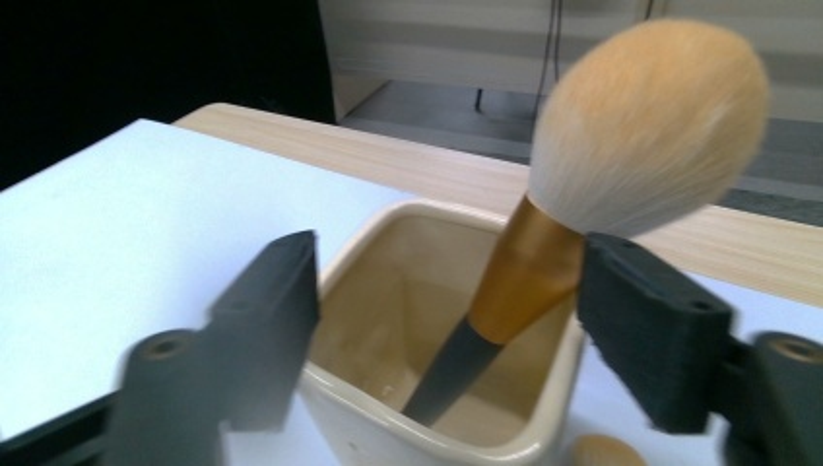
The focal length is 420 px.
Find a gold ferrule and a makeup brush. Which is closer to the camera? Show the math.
Gold ferrule: pixel (530, 278), depth ~ 12.1 cm
Makeup brush: pixel (653, 121), depth ~ 8.9 cm
Depths: 8.9 < 12.1
Answer: makeup brush
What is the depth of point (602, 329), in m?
0.084
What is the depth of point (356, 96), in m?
1.974
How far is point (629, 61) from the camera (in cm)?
9.2
